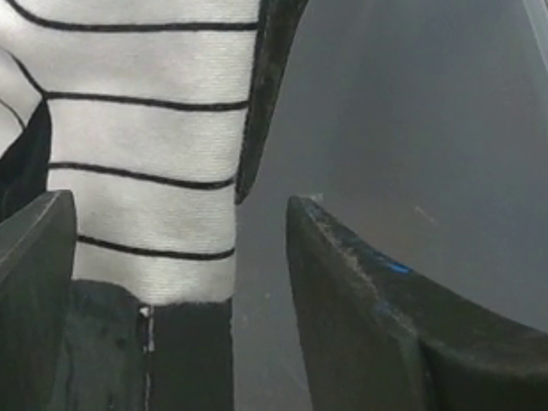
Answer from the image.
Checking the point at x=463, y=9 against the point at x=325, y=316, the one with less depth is the point at x=325, y=316.
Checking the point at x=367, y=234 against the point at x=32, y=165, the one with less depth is the point at x=32, y=165.
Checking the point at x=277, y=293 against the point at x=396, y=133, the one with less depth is the point at x=277, y=293.
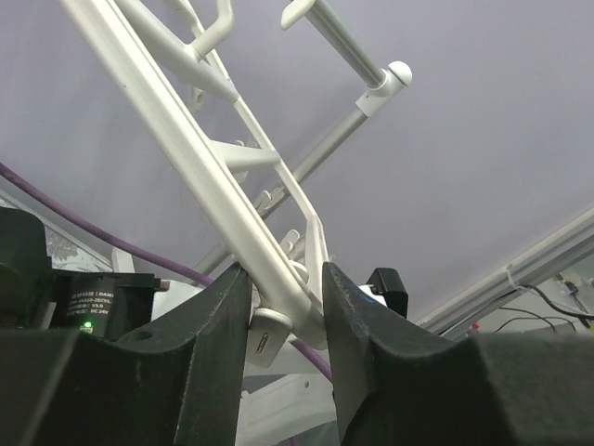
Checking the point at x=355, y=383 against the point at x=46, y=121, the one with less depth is the point at x=355, y=383.
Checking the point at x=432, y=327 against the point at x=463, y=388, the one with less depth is the point at x=463, y=388.
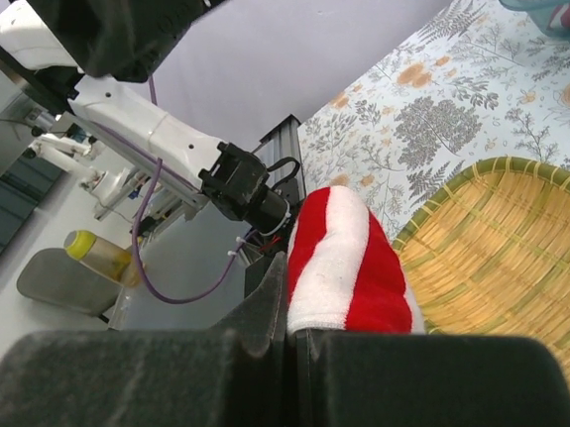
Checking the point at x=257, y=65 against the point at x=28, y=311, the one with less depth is the point at x=257, y=65.
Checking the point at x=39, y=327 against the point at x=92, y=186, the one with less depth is the point at x=92, y=186.
